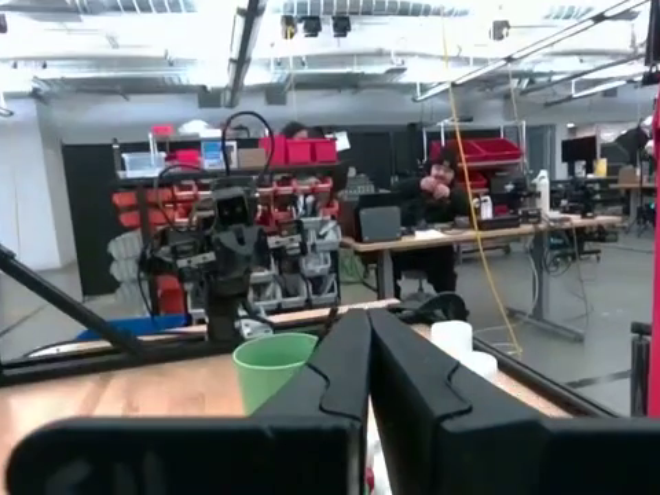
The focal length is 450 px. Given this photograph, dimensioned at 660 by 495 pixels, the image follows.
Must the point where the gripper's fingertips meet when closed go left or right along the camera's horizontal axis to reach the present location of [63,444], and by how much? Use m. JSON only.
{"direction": "left", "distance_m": 0.030}

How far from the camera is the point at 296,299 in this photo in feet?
7.48

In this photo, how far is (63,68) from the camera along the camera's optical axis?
4.43 m

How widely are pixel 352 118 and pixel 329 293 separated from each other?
3032 mm

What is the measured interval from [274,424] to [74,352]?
0.82m

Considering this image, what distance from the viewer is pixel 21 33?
3878 mm

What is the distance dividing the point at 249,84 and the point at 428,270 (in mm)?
3090

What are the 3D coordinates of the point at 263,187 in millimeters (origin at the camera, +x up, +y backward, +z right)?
(300, -2250, -336)

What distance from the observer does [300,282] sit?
234.7 centimetres

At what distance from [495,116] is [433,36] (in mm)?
1154

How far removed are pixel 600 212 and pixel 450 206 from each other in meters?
1.06

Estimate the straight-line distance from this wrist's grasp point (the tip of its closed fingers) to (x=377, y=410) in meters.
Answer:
0.02

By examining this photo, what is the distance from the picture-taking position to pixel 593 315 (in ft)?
10.32

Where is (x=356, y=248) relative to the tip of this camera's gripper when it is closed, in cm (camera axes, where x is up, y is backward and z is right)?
(1.6, -216.6, 12.6)

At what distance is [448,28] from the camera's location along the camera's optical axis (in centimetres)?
457.1

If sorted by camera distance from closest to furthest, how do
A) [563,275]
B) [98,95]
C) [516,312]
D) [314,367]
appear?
[314,367] → [516,312] → [563,275] → [98,95]

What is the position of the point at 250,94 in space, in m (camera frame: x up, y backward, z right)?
(1.629, -4.747, -0.842)

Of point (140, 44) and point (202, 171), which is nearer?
point (202, 171)

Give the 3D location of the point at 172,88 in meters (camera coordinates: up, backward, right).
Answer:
(1.688, -4.726, -1.675)

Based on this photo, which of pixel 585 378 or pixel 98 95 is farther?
pixel 98 95

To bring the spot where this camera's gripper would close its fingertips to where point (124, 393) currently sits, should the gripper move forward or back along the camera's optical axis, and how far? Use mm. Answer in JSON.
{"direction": "forward", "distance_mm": 498}

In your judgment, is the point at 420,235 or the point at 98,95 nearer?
the point at 420,235

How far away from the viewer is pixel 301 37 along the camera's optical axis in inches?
175.98

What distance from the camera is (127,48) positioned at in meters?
4.10

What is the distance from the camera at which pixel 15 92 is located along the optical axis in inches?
171.48

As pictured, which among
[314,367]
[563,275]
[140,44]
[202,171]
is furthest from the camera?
[140,44]

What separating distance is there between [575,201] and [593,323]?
0.82 meters
